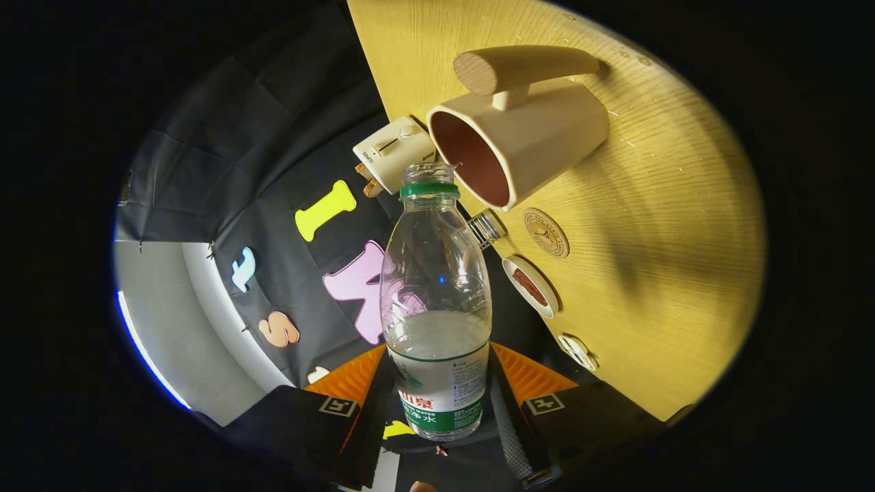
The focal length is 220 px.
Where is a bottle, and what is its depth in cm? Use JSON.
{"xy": [435, 301], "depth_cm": 10.0}
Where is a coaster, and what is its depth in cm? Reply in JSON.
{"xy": [546, 233], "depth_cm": 34.3}
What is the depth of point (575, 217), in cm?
26.2
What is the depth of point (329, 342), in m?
0.78
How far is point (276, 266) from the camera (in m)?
0.79
